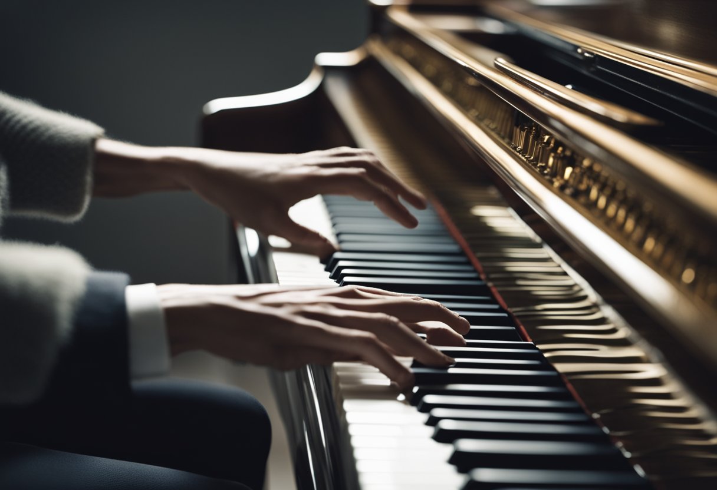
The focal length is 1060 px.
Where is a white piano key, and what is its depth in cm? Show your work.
Location: (405, 453)
Opposite edges: (354, 454), (452, 452)
Apparent size = sqrt((452 - 354)^2 + (454 - 452)^2) = 98 px
Physical size ≈ 5.5 cm
Distance = focal length * physical size / apparent size = 1060 * 5.5 / 98 = 59.5 cm
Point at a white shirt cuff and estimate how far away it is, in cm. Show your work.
Location: (146, 333)
Opposite edges: (141, 284), (151, 377)
Apparent size = sqrt((151 - 141)^2 + (377 - 284)^2) = 94 px
Physical size ≈ 5.5 cm
Distance = focal length * physical size / apparent size = 1060 * 5.5 / 94 = 62.0 cm
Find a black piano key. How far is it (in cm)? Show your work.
Location: (535, 455)
Opposite edges: (454, 452), (626, 459)
Apparent size = sqrt((626 - 454)^2 + (459 - 452)^2) = 172 px
Physical size ≈ 9.5 cm
Distance = focal length * physical size / apparent size = 1060 * 9.5 / 172 = 58.5 cm
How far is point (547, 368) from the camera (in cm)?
67.4
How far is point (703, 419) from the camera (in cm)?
60.3
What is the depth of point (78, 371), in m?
0.611
